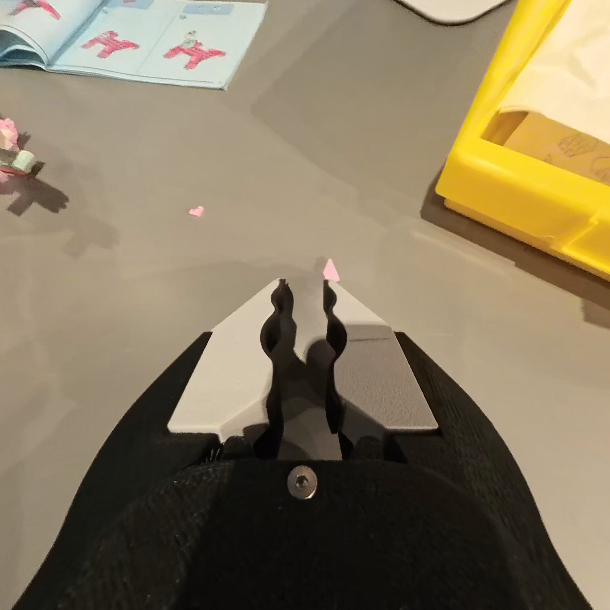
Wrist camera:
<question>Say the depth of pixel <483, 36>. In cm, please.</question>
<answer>22 centimetres</answer>
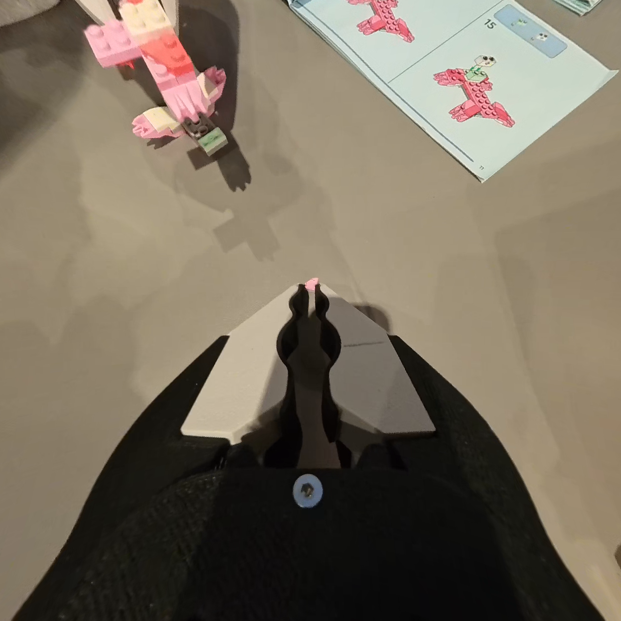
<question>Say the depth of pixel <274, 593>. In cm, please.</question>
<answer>4 centimetres</answer>
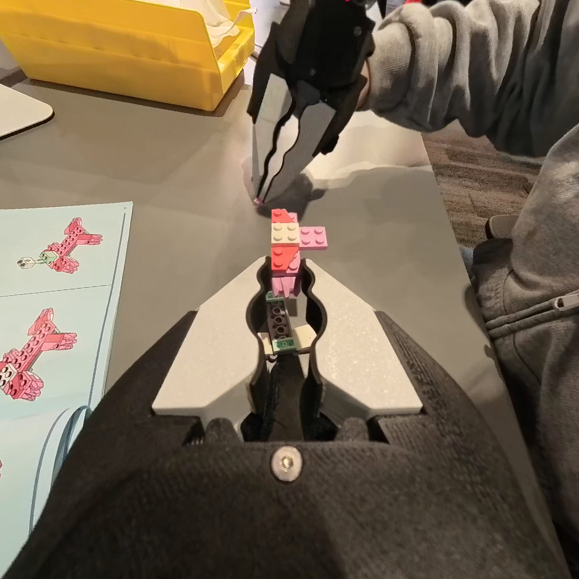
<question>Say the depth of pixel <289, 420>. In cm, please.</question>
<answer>16 centimetres</answer>
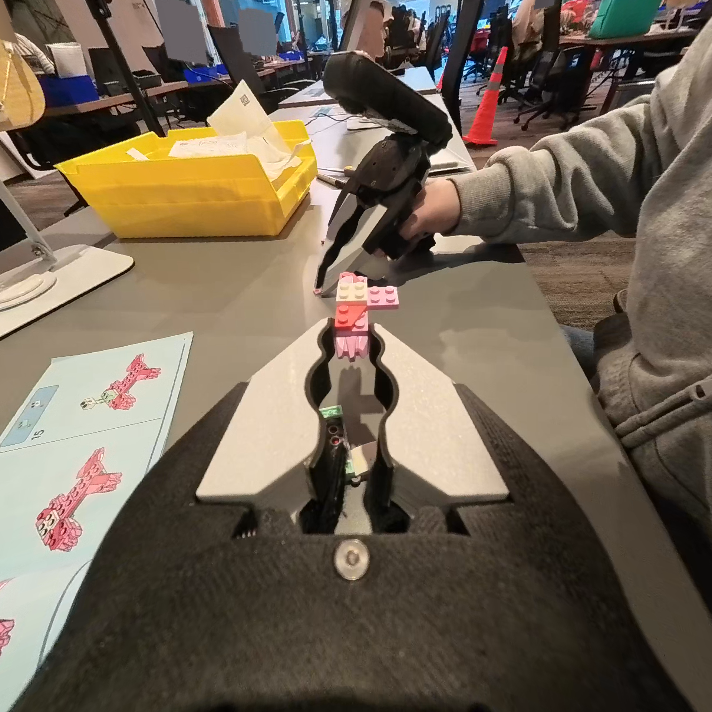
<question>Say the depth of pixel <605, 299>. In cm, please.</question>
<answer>129 centimetres</answer>
